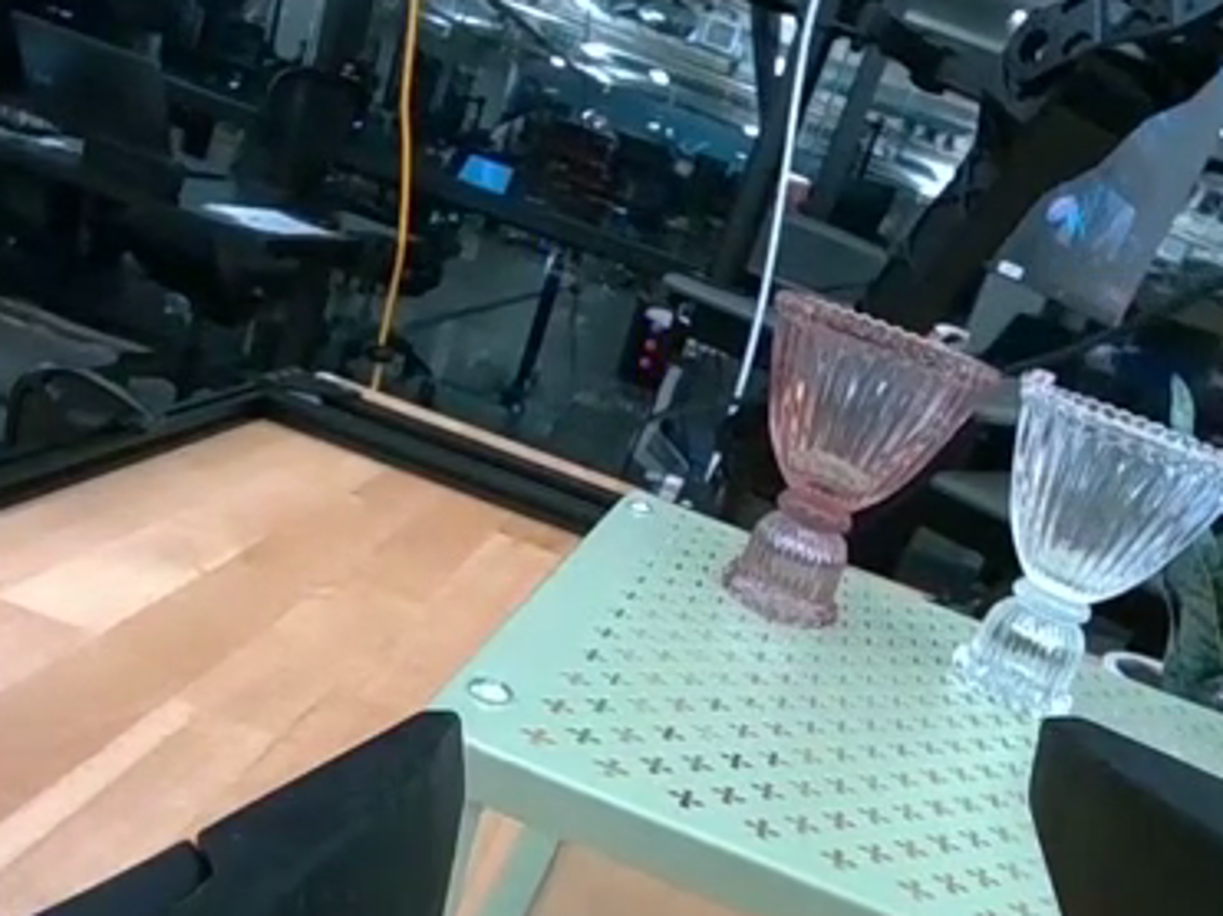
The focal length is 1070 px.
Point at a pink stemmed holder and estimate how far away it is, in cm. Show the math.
Position in the image: (875, 393)
Edges: (779, 622), (891, 326)
Size in pixels = √((891 − 779)² + (622 − 326)²) = 316 px
Actual size ≈ 9.2 cm
Depth = focal length × actual size / size in pixels = 1070 × 9.2 / 316 = 31.2 cm
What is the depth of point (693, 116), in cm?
287.6
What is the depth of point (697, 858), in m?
0.201
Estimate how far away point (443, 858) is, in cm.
9.9
